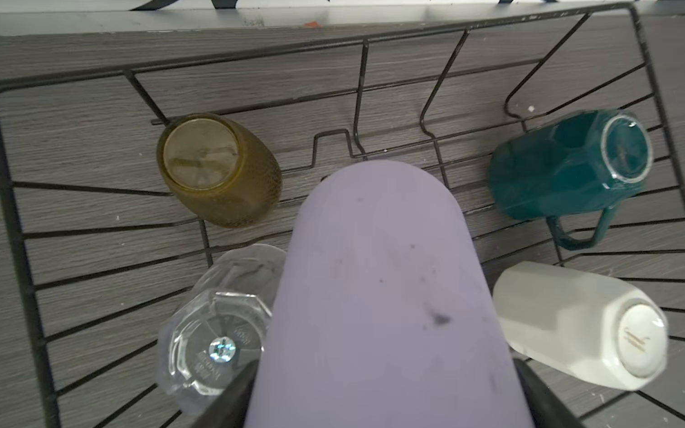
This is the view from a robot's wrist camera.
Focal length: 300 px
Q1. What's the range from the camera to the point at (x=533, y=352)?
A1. approx. 23.9 cm

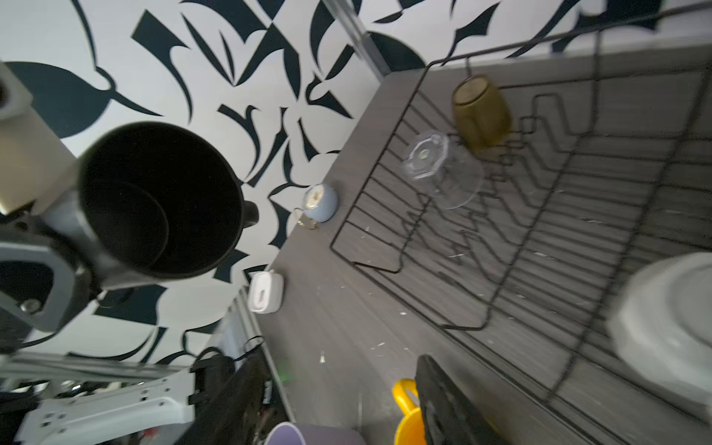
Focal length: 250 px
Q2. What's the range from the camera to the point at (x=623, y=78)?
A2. approx. 32.1 cm

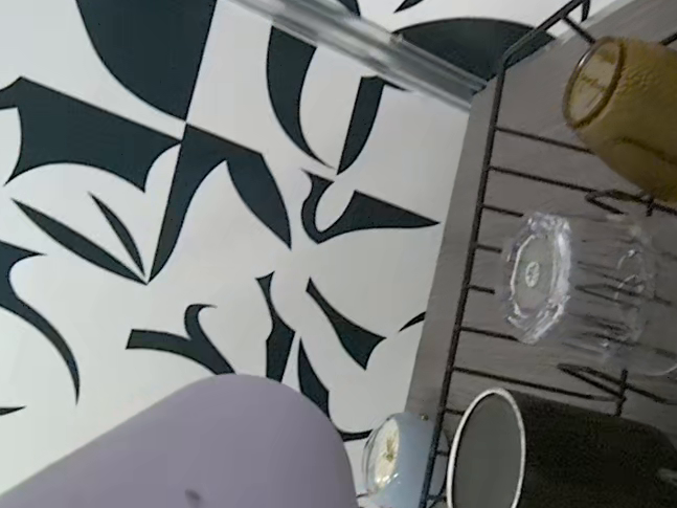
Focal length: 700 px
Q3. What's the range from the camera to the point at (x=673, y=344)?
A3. approx. 35.7 cm

